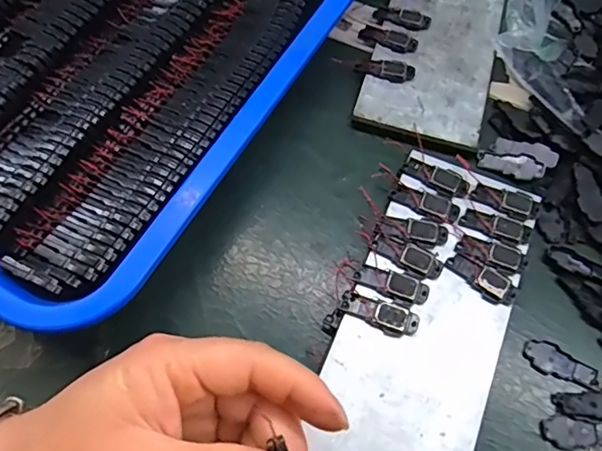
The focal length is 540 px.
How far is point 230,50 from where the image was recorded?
330 millimetres

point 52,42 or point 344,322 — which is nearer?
point 344,322

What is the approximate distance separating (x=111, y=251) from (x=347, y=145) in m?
0.155

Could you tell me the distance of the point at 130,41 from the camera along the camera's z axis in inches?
13.09

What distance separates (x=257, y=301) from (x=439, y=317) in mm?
97

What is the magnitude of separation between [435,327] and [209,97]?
0.179 m

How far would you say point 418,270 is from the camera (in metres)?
0.285

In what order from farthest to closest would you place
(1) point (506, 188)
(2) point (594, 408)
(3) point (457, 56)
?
1. (3) point (457, 56)
2. (1) point (506, 188)
3. (2) point (594, 408)

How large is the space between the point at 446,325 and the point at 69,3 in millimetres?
303

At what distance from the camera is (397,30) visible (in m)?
0.373

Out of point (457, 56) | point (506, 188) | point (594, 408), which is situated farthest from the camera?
point (457, 56)

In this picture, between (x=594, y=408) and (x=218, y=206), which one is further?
(x=218, y=206)

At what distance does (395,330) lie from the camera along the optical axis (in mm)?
270

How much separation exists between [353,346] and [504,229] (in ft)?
0.351

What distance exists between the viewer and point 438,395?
26.1cm

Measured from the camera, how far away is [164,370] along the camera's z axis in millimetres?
197

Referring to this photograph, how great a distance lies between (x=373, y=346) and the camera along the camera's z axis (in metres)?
0.270

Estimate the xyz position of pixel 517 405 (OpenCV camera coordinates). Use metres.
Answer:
(0.111, 0.092, 0.274)

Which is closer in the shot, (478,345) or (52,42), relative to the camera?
(478,345)

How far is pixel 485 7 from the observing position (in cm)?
38.9

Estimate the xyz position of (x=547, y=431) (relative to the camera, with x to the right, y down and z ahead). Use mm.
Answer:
(124, 104, 268)

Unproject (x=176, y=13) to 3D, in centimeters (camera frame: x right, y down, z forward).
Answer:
(-7.7, -13.2, 33.8)

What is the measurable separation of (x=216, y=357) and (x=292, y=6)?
0.777ft
